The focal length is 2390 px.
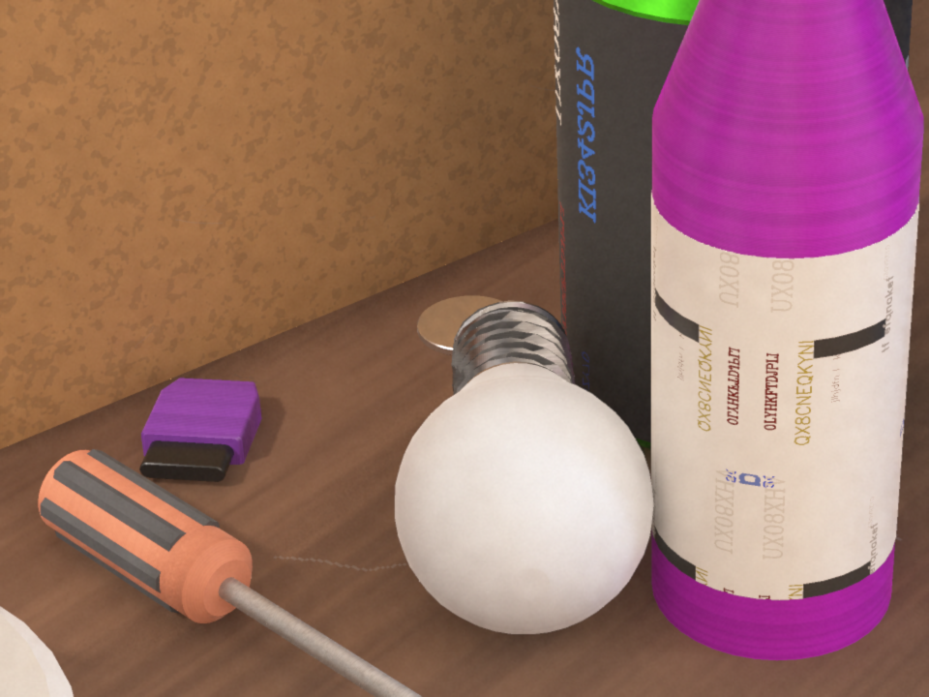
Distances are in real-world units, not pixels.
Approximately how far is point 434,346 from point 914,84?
7.32 inches

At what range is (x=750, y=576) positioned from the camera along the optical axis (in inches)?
17.85

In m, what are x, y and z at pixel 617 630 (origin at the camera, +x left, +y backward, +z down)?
(-0.030, -0.473, 0.056)

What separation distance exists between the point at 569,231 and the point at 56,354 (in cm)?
11.9

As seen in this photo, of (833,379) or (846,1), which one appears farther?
(833,379)

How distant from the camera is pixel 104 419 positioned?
0.544 metres

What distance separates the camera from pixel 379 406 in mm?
544

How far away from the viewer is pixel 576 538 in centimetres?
44.4

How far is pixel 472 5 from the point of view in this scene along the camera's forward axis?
1.856ft

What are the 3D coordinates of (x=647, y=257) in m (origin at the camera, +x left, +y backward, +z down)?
(-0.038, -0.494, -0.019)

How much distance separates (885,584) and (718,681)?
4.0 cm

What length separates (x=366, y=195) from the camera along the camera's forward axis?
57.0cm

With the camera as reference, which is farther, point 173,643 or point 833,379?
point 173,643

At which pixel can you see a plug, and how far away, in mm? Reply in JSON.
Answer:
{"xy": [199, 429], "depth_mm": 525}

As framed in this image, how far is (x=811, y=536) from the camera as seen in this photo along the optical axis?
44.8 centimetres

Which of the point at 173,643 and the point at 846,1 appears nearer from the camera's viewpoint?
the point at 846,1

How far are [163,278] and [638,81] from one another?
130 mm

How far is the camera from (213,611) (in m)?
0.473
